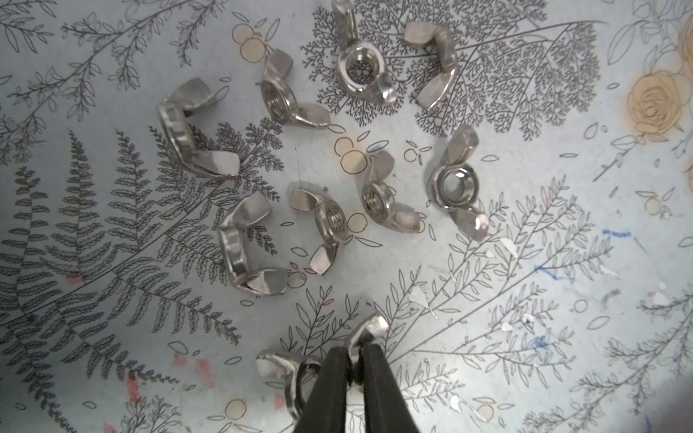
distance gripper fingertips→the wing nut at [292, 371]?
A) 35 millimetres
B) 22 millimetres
B) 22 millimetres
